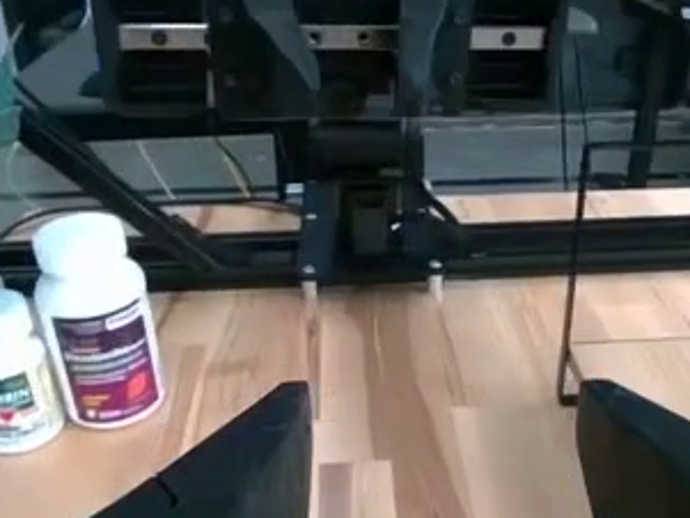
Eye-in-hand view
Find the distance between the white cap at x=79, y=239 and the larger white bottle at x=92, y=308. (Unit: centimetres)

4.1 cm.

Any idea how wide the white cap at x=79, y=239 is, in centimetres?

5.1 cm.

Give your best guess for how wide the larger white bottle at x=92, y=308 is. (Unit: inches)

2.4 in.

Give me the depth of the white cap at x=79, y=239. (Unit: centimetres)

43.3 cm.

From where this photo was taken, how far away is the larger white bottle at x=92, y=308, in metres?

0.434 m.

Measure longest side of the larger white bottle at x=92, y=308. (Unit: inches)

5.3 in.

